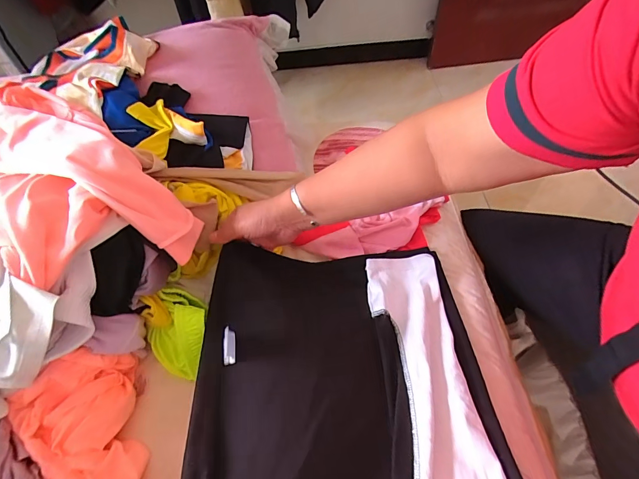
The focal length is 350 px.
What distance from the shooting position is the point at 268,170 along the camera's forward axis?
558 millimetres

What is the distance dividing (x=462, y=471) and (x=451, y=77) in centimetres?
163.9

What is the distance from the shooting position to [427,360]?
44.2 centimetres

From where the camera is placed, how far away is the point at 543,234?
0.57 meters

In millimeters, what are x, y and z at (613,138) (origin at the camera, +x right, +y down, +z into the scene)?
(196, -68, 243)

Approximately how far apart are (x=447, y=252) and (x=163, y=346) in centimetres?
43.4

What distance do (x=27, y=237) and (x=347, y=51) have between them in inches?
69.58

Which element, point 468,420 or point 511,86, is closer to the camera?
point 511,86

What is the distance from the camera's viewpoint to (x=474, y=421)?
406 mm

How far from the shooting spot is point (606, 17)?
0.21m

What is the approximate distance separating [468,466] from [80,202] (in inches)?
19.55

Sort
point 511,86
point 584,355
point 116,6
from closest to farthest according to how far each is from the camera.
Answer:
point 511,86 < point 584,355 < point 116,6

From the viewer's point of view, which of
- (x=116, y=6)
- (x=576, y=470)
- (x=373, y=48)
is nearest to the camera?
(x=576, y=470)

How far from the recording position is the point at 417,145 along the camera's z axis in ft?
1.16

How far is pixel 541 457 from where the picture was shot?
1.404 feet

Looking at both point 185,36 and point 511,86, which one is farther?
point 185,36

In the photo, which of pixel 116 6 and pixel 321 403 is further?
pixel 116 6

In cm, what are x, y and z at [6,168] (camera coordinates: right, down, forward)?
(-42.2, -9.6, 45.3)

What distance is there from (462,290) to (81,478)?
20.10 inches

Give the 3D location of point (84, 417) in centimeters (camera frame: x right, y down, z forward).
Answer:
(-26.2, 19.8, 38.9)

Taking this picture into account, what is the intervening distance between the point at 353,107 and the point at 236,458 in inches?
58.78

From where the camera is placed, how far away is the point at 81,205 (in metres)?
0.37

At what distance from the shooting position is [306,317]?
0.46 metres
